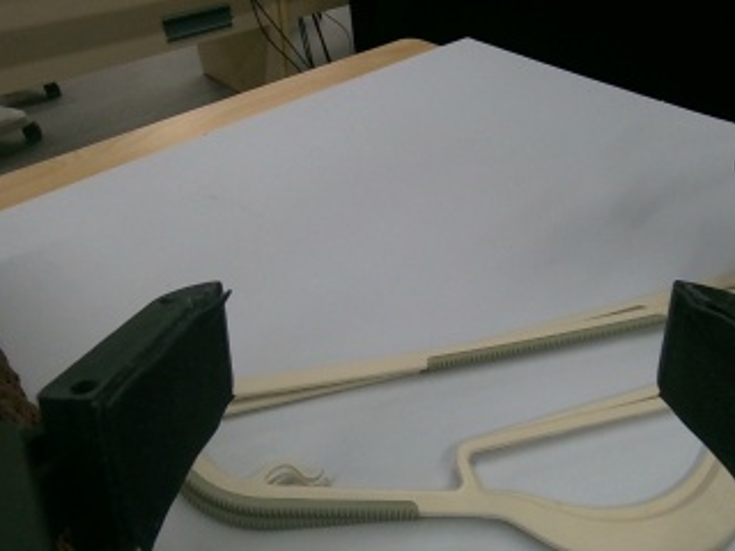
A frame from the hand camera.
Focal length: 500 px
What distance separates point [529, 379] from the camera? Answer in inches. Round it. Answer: 11 in
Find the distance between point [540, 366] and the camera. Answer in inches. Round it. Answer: 11 in
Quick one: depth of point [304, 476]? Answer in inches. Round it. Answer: 9 in
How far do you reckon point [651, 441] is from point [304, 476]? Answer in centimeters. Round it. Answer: 17 cm
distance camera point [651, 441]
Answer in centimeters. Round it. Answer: 24 cm
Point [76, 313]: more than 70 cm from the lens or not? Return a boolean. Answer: false
